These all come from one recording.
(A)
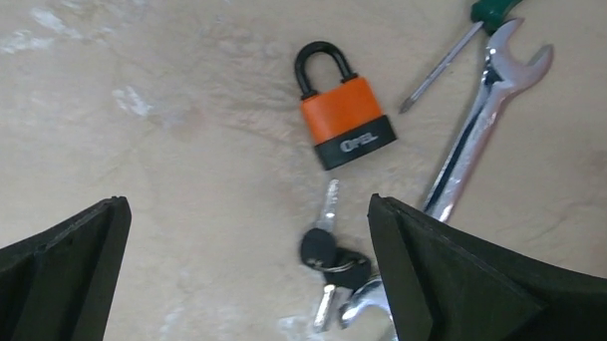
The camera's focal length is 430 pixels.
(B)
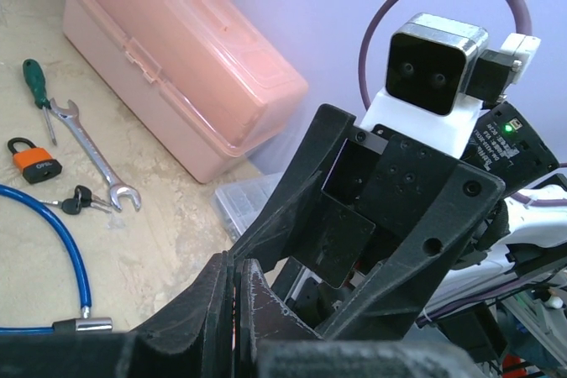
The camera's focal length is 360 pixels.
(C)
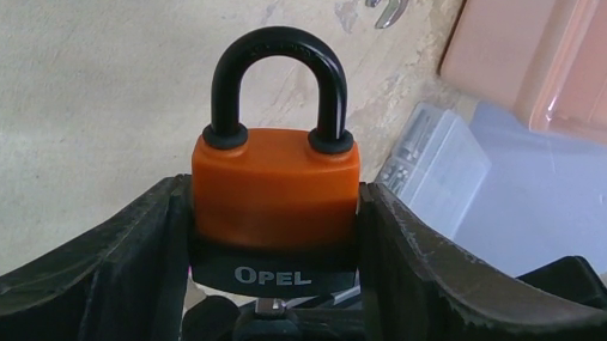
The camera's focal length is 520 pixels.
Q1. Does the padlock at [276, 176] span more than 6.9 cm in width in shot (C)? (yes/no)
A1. no

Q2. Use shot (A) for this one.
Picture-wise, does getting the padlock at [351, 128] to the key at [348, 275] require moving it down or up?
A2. down

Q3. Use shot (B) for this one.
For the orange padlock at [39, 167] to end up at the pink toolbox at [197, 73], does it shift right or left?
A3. right

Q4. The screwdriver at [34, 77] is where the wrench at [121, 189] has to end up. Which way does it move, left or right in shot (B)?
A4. left

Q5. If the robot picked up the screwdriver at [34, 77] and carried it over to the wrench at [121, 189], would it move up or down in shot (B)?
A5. down

